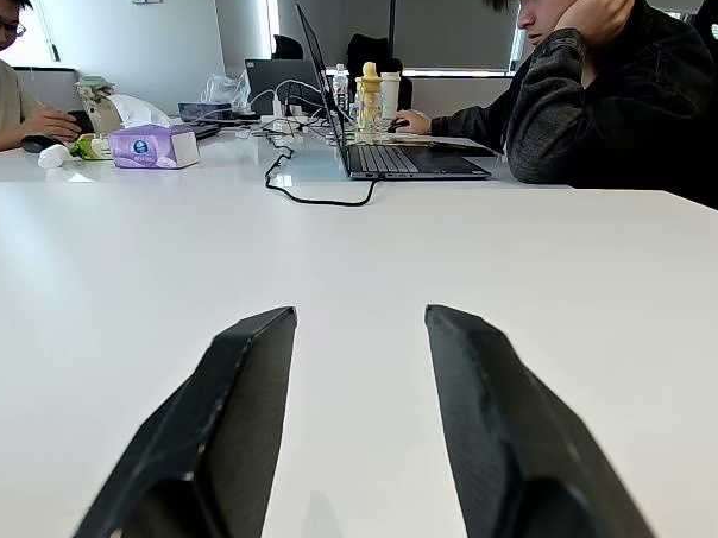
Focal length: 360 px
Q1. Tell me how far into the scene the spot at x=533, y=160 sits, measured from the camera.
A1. 61.6 centimeters.

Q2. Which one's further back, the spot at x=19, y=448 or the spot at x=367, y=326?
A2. It would be the spot at x=367, y=326.

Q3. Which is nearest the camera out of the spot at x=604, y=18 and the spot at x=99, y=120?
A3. The spot at x=604, y=18 sits closer.

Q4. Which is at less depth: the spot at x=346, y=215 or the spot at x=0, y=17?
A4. Closer: the spot at x=346, y=215

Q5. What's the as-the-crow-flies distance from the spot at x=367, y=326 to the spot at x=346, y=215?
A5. Approximately 23.7 centimeters.

